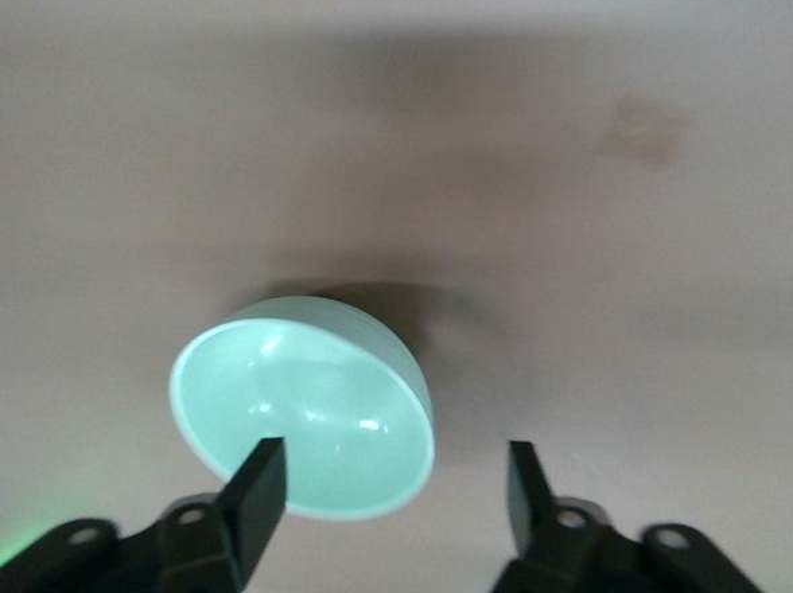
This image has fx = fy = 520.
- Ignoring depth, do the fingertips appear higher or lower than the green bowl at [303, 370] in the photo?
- In the photo, the fingertips appear lower than the green bowl at [303, 370].
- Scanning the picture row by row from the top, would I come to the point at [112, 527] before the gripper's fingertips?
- No.
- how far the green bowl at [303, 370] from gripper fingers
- I estimate 141mm.
